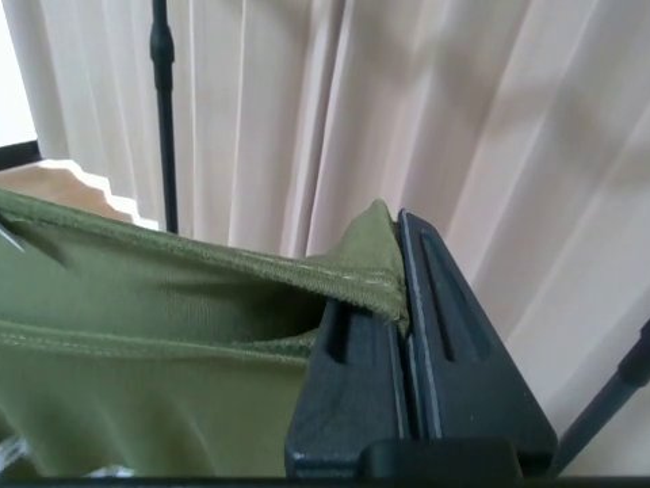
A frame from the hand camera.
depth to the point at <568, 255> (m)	0.65
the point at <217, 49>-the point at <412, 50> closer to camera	point at <412, 50>
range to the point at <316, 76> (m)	0.73
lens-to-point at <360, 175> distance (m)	0.80
